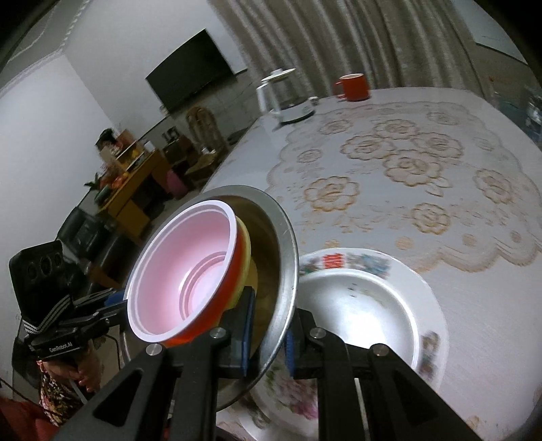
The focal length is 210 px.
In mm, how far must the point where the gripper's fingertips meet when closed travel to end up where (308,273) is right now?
85

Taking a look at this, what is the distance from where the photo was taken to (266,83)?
0.504 meters

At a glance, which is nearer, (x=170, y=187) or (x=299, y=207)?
(x=299, y=207)

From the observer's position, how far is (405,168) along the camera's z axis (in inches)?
10.90

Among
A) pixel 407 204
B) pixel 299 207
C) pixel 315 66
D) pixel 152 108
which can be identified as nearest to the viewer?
pixel 407 204

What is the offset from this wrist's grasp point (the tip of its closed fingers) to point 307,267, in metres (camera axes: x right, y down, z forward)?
(0.040, -0.006, 0.078)

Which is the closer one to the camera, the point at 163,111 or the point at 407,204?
the point at 407,204

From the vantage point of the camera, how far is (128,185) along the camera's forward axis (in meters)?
2.183

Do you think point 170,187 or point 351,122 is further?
point 170,187

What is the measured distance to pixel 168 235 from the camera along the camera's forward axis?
0.176 m

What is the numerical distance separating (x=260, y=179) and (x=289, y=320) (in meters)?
0.381

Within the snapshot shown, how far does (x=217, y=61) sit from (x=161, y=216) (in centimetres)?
209.3

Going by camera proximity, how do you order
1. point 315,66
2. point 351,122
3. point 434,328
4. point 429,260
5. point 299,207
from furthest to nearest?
point 315,66 > point 351,122 > point 299,207 > point 429,260 > point 434,328

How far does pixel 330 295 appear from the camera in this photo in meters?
0.191

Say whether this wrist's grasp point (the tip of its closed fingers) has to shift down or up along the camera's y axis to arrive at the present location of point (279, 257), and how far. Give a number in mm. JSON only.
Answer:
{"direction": "up", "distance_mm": 26}

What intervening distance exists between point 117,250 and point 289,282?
8.703 ft

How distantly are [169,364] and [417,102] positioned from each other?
749 mm

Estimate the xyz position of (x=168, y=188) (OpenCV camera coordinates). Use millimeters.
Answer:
(-1398, -696, 2676)

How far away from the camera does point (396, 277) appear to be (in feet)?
0.506

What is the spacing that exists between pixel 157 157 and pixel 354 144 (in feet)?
9.549

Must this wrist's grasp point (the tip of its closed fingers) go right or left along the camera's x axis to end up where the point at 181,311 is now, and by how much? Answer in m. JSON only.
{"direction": "left", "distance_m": 0.073}

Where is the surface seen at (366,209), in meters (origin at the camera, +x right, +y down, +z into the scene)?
(0.139, -0.038, 0.265)

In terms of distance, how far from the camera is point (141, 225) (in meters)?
2.394

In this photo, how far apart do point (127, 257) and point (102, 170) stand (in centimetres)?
135.9

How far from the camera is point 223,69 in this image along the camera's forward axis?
149.5 centimetres

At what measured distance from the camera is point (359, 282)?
0.576 ft

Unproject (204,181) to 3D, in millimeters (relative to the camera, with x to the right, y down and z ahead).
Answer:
(-686, -605, 2165)
